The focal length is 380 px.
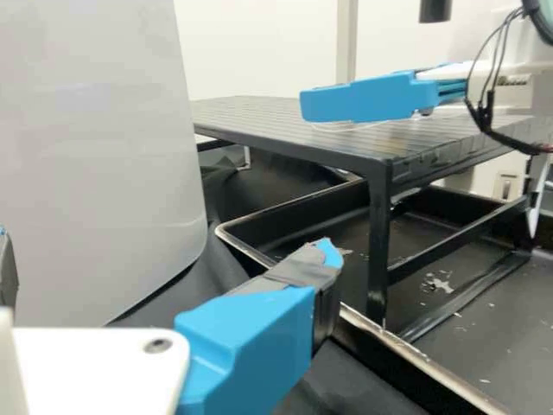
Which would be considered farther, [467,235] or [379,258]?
[467,235]

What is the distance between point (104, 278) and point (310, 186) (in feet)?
1.168

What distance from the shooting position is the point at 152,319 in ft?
1.007

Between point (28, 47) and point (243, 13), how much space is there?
0.632m

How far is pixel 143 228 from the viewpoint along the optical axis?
0.320 m

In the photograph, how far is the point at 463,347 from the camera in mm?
268

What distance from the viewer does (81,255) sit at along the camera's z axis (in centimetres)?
27.8

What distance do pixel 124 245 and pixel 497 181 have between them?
0.429 meters

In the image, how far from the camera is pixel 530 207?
35.5 centimetres

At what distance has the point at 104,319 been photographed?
0.301 meters

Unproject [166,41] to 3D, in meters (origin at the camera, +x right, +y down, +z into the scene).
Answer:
(-0.086, -0.134, 0.311)

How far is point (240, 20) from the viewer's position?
30.81 inches

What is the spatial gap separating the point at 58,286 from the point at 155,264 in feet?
0.269

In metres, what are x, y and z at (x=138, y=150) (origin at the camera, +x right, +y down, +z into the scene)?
(-0.106, -0.045, 0.303)

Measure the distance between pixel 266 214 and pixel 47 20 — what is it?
242mm

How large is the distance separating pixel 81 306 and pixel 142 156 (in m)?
0.120

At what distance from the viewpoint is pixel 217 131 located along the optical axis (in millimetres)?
366

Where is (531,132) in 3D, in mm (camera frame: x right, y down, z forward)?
(194, -57, 296)

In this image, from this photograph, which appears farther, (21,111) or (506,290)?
(506,290)

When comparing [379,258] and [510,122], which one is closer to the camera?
[379,258]

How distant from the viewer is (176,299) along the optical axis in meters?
0.329
